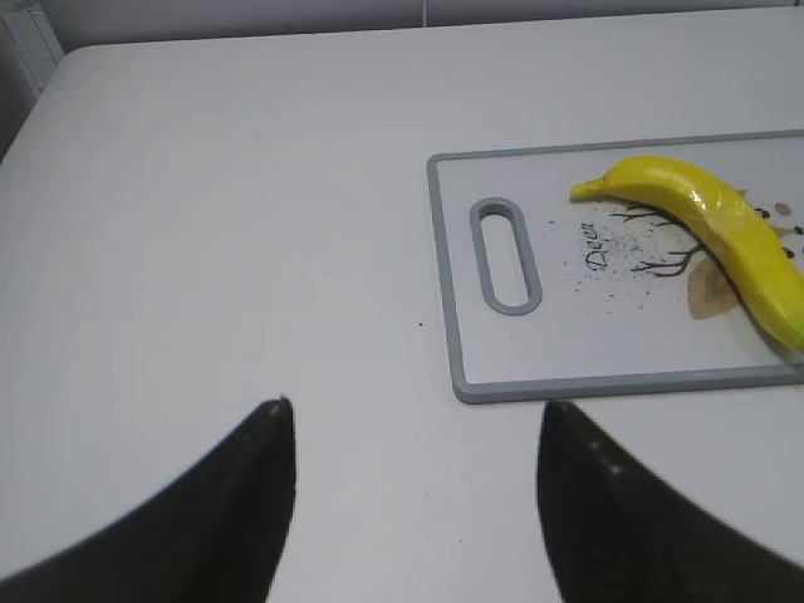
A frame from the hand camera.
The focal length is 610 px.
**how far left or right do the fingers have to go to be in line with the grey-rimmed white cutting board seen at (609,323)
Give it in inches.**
5 in to the right

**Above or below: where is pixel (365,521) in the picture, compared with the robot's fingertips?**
below

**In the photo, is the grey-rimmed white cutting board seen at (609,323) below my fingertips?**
nope

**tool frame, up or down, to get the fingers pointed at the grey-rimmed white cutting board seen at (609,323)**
down

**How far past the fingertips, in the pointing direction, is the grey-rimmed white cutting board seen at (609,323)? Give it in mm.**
260 mm

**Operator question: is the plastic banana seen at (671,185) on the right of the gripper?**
yep

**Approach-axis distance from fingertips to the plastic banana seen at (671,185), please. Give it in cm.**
33 cm

